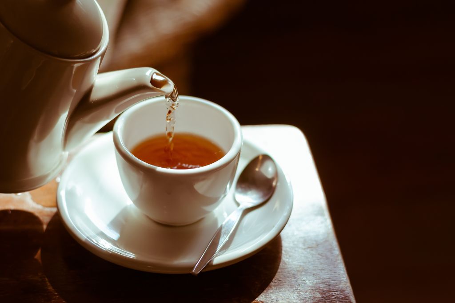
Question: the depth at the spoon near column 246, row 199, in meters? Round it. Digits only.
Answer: 0.45

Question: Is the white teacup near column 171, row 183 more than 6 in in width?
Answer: Nope.

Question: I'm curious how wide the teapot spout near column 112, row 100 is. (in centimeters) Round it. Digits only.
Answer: 3

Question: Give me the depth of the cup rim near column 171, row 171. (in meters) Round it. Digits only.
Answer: 0.39

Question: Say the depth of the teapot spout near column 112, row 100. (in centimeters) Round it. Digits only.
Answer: 40

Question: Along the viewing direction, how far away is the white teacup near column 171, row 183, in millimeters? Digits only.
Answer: 390

